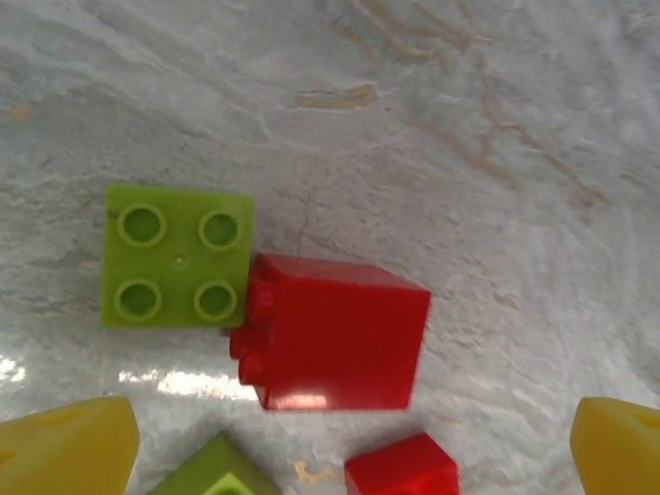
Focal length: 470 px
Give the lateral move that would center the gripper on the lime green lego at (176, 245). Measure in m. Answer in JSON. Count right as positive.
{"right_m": -0.040}
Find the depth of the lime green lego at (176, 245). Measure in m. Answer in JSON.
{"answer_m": 0.104}
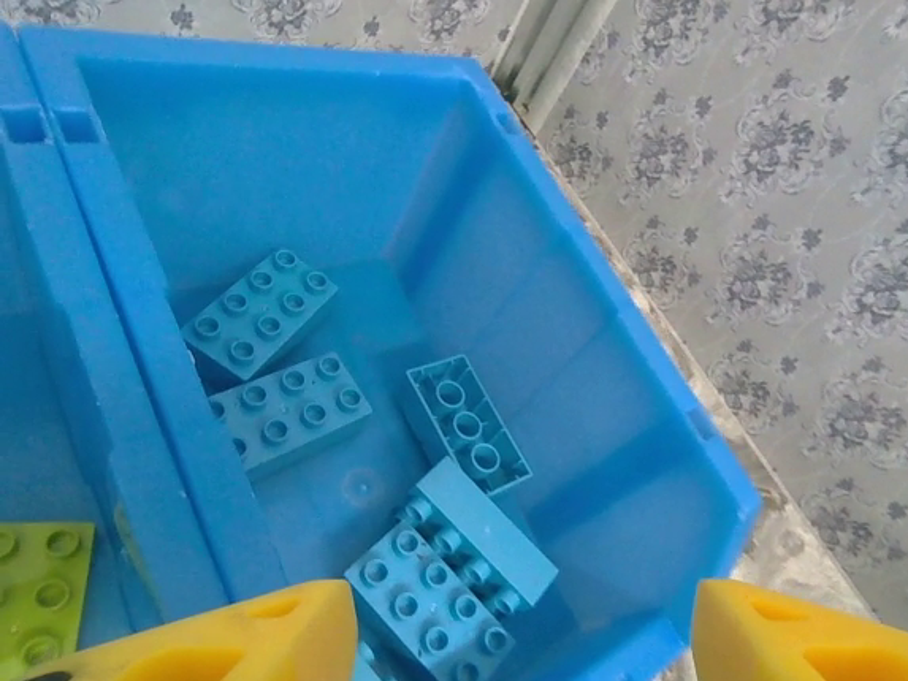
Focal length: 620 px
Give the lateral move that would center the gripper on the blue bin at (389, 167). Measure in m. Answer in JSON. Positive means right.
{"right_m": -0.056}
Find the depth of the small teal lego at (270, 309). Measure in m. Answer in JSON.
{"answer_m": 0.256}
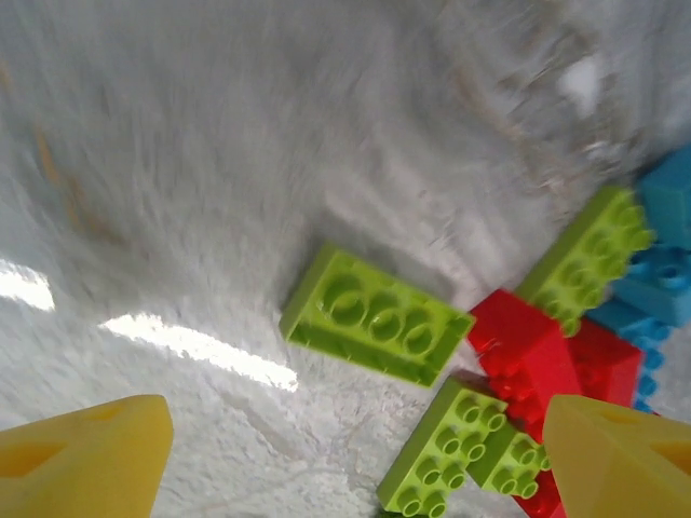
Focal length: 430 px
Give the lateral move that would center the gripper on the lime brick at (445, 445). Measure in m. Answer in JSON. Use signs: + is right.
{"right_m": 0.037}
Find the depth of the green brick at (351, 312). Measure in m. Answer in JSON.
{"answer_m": 0.137}
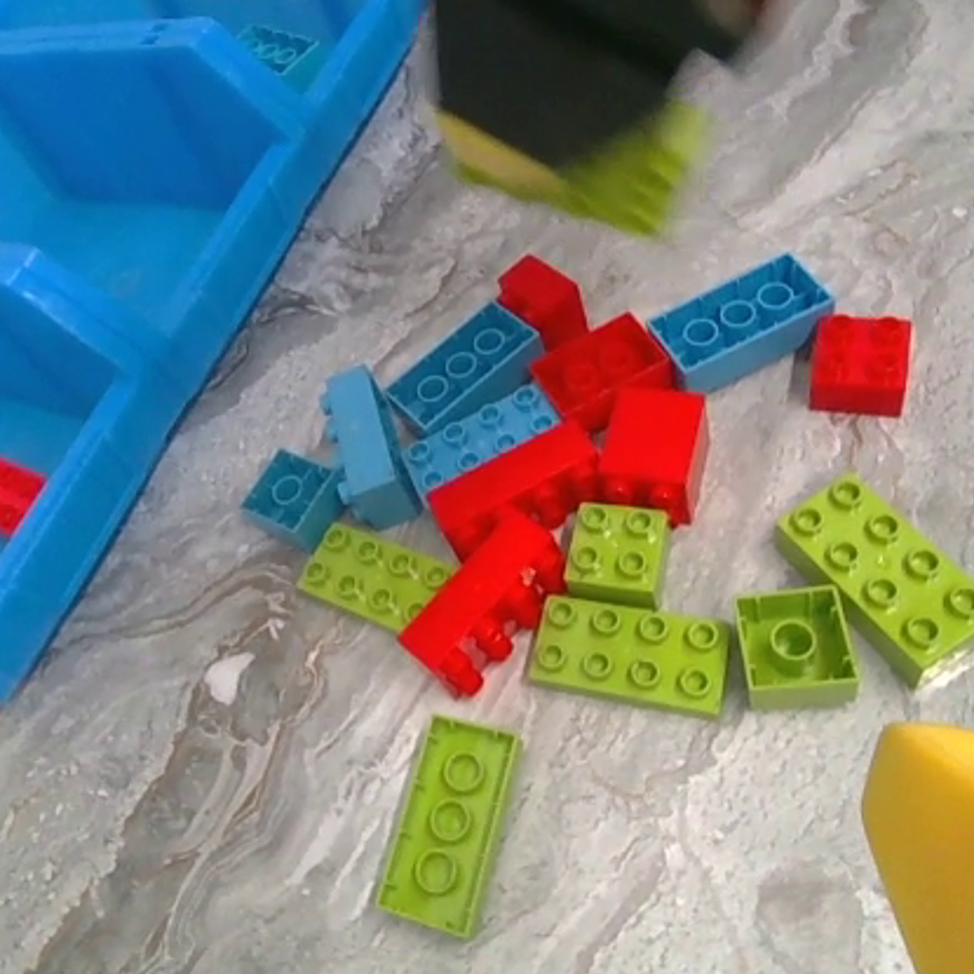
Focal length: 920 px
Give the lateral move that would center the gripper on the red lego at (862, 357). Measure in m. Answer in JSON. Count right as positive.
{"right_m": 0.168}
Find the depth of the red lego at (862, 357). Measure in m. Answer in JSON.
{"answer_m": 0.334}
